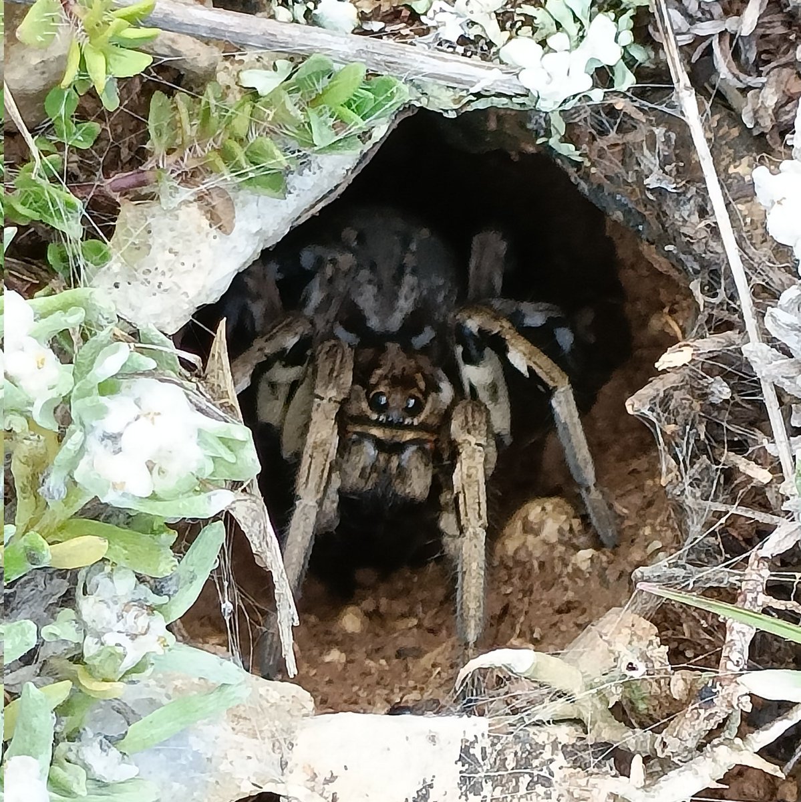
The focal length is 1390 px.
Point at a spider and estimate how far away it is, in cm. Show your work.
Location: (399, 383)
Edges: (293, 239), (608, 544)
Span in pixels = √((608 - 293)² + (544 - 239)²) = 438 px
Actual span ≈ 3.9 cm
Distance = focal length × actual span / span in pixels = 1390 × 3.9 / 438 = 12.4 cm
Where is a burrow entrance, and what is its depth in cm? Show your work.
Location: (528, 477)
Edges: (412, 706), (568, 180)
Span in pixels = √((568 - 412)² + (706 - 180)²) = 549 px
Actual span ≈ 4.6 cm
Distance = focal length × actual span / span in pixels = 1390 × 4.6 / 549 = 11.6 cm
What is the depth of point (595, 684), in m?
0.09
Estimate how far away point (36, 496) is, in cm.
8.1
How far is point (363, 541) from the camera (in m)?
0.13
